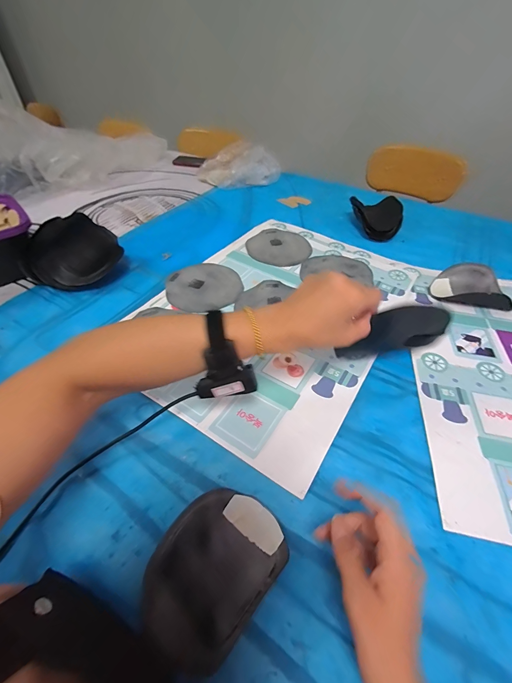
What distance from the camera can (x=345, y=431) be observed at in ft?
1.317

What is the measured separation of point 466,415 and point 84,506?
0.496 meters

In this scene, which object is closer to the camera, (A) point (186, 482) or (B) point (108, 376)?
(B) point (108, 376)

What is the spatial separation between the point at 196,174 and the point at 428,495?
1.142m

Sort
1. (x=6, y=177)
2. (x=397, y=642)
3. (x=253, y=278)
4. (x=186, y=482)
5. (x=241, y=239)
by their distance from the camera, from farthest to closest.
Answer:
1. (x=6, y=177)
2. (x=241, y=239)
3. (x=253, y=278)
4. (x=186, y=482)
5. (x=397, y=642)

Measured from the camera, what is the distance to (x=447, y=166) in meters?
1.187

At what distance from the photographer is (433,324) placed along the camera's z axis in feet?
1.332

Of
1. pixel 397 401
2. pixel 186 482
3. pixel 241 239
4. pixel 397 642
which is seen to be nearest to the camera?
pixel 397 642

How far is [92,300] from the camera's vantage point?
0.589 m

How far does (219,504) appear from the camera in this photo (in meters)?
0.318

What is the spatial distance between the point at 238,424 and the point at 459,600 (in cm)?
27.9

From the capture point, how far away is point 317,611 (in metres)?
0.283

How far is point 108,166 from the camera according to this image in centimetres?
98.5

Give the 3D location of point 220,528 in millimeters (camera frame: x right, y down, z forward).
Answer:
(-36, 188, 308)

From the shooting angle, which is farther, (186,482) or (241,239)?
(241,239)

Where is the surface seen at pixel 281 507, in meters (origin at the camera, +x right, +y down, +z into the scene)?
(0.029, 0.186, 0.344)

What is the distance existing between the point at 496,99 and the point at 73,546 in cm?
190.0

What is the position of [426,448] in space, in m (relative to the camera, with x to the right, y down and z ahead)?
(0.216, 0.136, 0.389)

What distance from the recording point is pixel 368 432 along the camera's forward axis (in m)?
0.402

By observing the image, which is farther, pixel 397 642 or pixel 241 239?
pixel 241 239

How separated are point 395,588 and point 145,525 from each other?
24.7cm

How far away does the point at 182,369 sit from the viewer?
31.3 centimetres

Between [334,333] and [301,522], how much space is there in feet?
0.683
